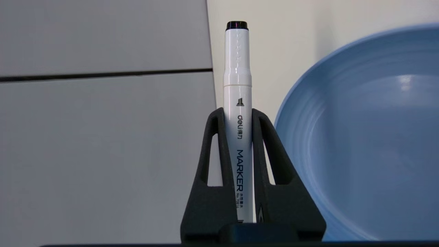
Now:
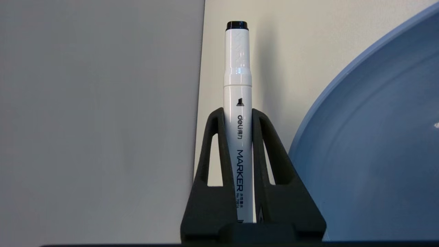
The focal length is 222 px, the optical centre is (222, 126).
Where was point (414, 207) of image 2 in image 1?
[343, 159]
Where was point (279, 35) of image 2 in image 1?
[259, 82]
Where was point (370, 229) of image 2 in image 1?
[329, 179]
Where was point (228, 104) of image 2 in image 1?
moved
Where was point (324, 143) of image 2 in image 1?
[292, 135]
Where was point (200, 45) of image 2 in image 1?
[214, 93]
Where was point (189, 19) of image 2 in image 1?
[205, 79]
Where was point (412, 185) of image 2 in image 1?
[339, 147]
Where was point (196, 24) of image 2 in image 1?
[210, 81]
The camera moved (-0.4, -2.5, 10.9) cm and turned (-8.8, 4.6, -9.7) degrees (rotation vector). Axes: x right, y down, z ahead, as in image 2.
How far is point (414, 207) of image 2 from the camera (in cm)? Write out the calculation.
In image 1: (343, 159)
Lens distortion: small
Corrected for the turn = (343, 159) rotated by (8.8, -4.6, 9.7) degrees = (315, 142)
Parallax in x = 315 − 414 = -99 px
Pixels from centre = 315 − 222 = 93 px
Depth = (focal length × move right − pixels from centre × move ahead) ÷ parallax = (222 × (-0.4) − 93 × 10.9) ÷ (-99) = (-88.8 − 1013.7) ÷ (-99) = -1102.5 ÷ (-99) = 11.1 cm
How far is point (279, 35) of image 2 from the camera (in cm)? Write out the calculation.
In image 1: (259, 82)
Lens distortion: small
Corrected for the turn = (259, 82) rotated by (8.8, -4.6, 9.7) degrees = (252, 52)
Parallax in x = 252 − 279 = -27 px
Pixels from centre = 252 − 222 = 30 px
Depth = (focal length × move right − pixels from centre × move ahead) ÷ parallax = (222 × (-0.4) − 30 × 10.9) ÷ (-27) = (-88.8 − 327) ÷ (-27) = -415.8 ÷ (-27) = 15.4 cm
